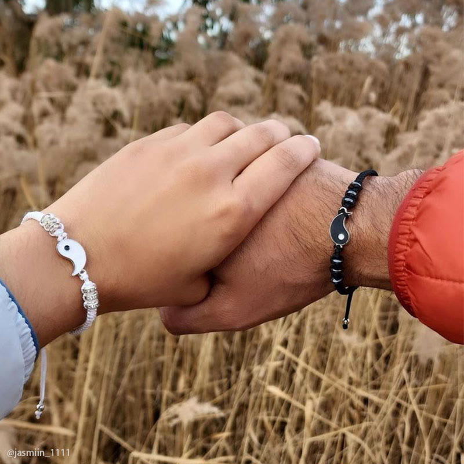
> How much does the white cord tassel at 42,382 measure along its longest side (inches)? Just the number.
1.3
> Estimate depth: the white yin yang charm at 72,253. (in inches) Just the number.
16.1
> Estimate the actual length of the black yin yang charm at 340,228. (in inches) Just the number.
0.7
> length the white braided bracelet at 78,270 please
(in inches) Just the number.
3.6
